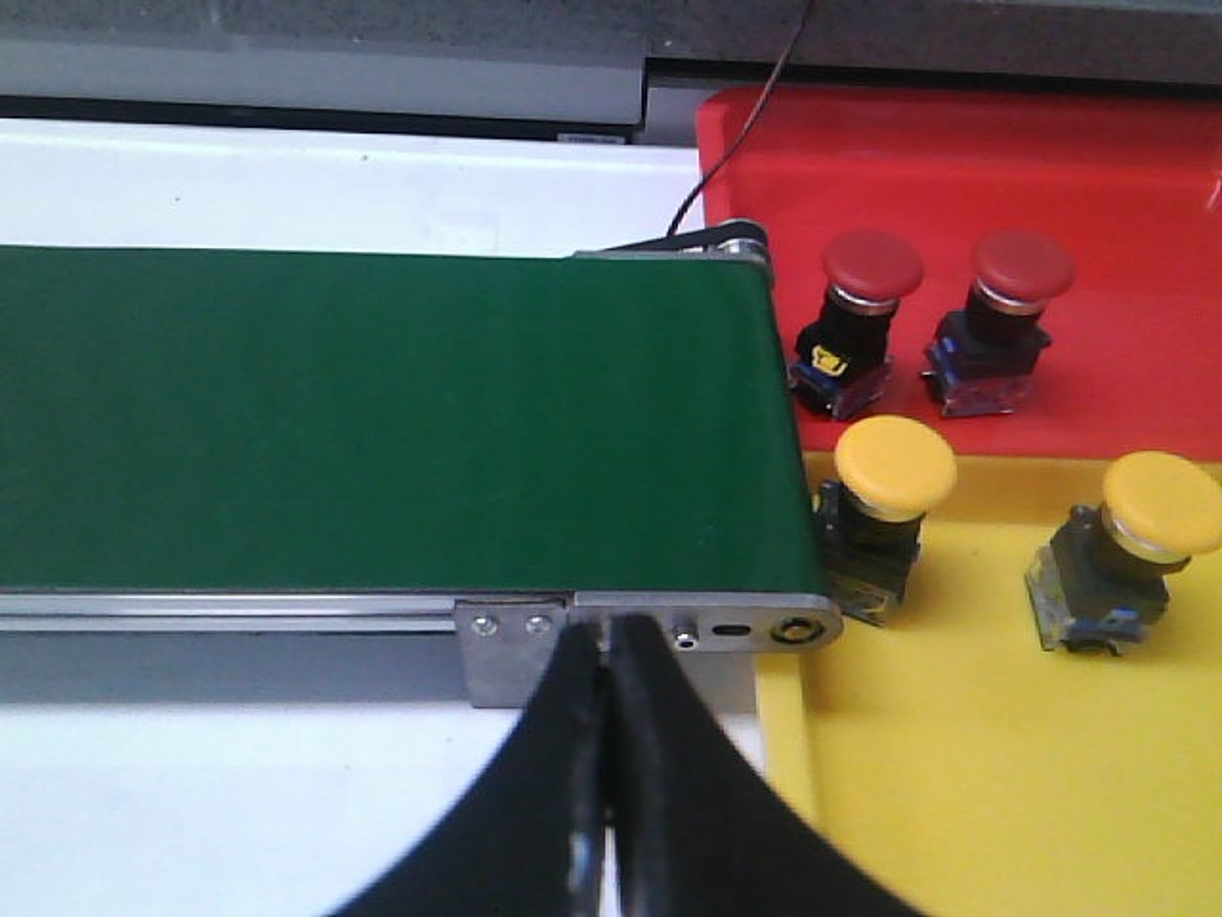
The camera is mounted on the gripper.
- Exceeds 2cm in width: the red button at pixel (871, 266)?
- yes
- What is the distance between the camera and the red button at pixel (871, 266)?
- 35cm
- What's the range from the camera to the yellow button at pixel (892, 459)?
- 30cm
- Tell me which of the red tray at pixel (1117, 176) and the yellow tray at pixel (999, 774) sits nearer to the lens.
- the yellow tray
